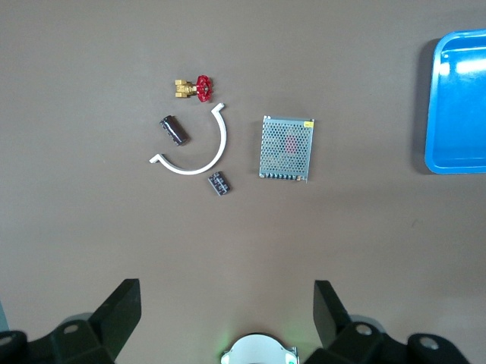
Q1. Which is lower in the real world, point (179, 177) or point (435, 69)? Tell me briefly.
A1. Point (179, 177) is lower.

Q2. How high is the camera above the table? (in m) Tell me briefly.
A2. The camera is at 0.63 m.

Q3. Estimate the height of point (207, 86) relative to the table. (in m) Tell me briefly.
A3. It's 0.03 m up.

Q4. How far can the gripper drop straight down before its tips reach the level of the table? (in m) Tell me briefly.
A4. The tips are 0.49 m up.

